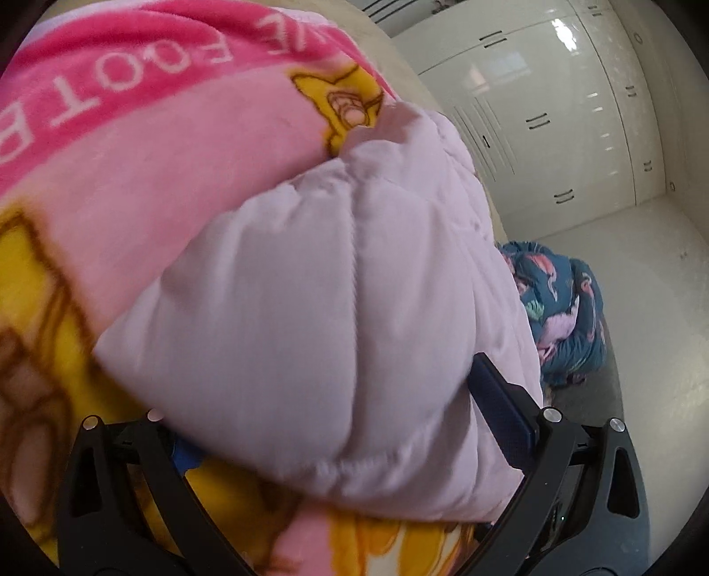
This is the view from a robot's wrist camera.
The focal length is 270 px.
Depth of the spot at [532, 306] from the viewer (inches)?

approx. 29.7 inches

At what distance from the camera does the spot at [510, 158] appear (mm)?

approx. 2001 millimetres

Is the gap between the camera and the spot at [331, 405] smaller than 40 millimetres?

no

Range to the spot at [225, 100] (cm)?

approx. 14.0 centimetres

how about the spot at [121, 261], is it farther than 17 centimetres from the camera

no

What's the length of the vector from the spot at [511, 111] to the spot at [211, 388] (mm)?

approx. 2585 millimetres

